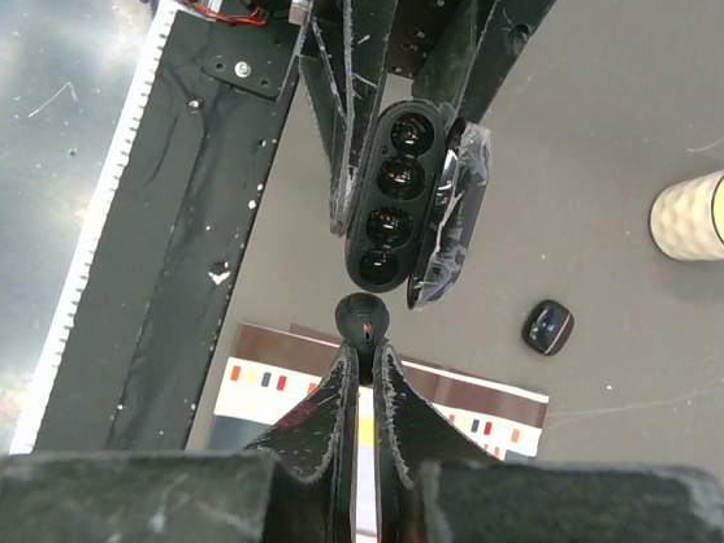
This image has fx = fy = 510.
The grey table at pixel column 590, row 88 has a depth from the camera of 537 millimetres.
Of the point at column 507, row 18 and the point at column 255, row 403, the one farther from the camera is the point at column 255, row 403.
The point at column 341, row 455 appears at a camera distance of 76 millimetres.
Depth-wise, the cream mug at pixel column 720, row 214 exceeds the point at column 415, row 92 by 264 millimetres.
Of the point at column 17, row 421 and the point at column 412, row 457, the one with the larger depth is the point at column 17, row 421.
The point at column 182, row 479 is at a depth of 33 millimetres.
